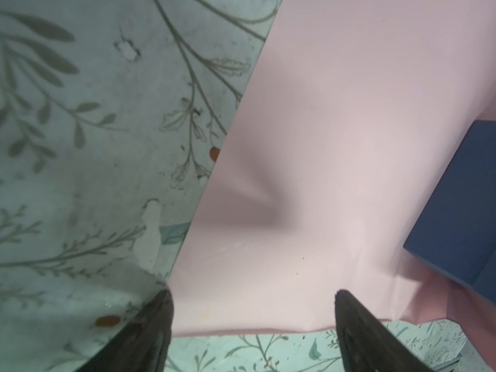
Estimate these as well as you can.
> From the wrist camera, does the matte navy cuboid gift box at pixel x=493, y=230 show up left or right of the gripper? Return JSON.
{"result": "right"}
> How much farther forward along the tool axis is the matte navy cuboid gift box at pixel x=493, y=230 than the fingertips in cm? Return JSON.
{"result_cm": 5.9}
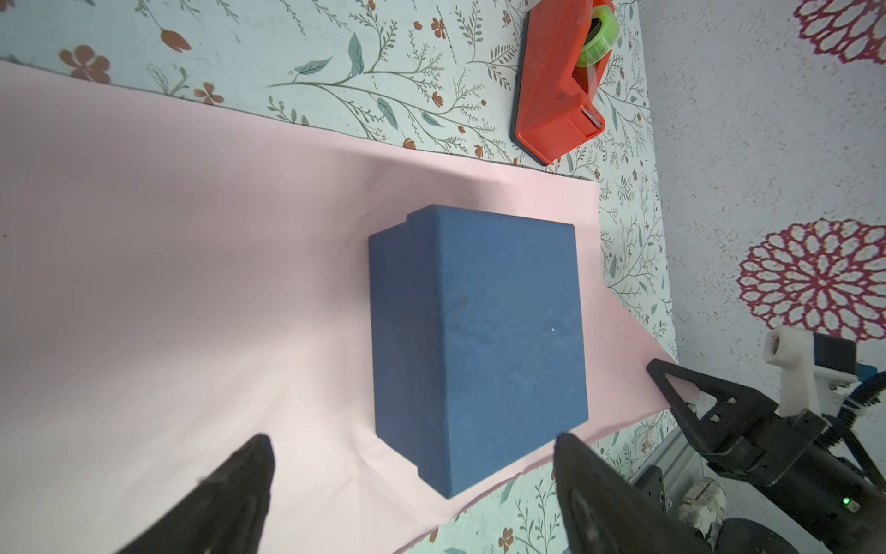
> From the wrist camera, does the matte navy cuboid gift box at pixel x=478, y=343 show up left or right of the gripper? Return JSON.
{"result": "right"}
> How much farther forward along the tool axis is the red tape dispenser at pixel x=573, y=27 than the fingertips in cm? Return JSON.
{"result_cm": 28.4}
